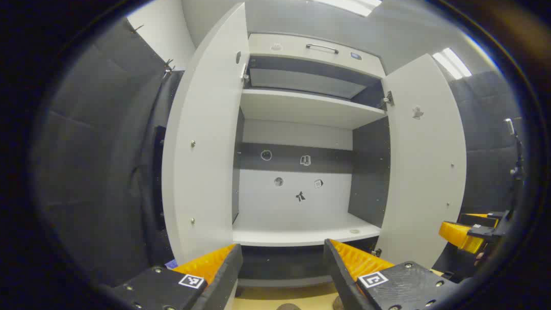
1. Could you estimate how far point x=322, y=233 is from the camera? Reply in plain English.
The depth is 40.2 centimetres.
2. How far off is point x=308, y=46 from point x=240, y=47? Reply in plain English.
approx 27.8 centimetres
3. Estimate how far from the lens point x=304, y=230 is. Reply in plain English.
It's 43.2 centimetres away.
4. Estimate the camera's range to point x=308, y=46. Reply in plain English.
Roughly 43.7 centimetres.
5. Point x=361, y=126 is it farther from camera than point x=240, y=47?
yep
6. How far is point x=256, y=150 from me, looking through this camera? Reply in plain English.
Around 59.6 centimetres.
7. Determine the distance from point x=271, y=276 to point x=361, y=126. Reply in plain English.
I'd say 71.1 centimetres.
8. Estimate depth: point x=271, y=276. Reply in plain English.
Approximately 40.5 centimetres.
